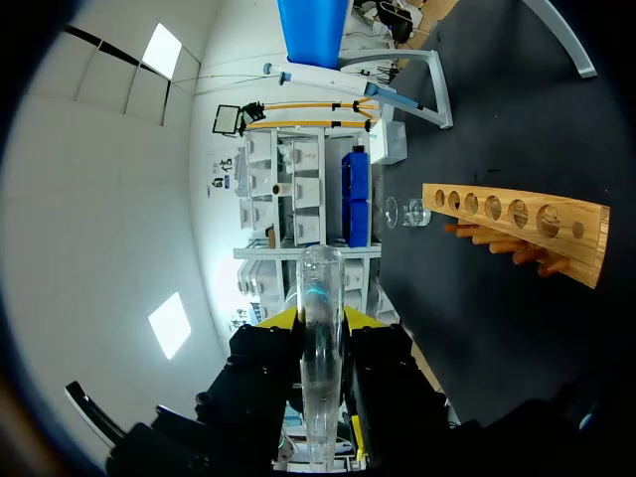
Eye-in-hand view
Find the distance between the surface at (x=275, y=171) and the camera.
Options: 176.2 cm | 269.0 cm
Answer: 176.2 cm
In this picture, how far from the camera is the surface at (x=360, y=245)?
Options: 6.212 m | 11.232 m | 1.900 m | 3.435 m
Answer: 1.900 m
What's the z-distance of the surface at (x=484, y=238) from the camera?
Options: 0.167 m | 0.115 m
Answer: 0.167 m
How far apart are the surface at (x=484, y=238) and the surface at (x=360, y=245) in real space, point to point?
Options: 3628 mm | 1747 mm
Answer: 1747 mm
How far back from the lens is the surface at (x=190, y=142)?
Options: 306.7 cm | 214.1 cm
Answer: 214.1 cm
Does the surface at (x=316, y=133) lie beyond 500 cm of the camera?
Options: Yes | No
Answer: No
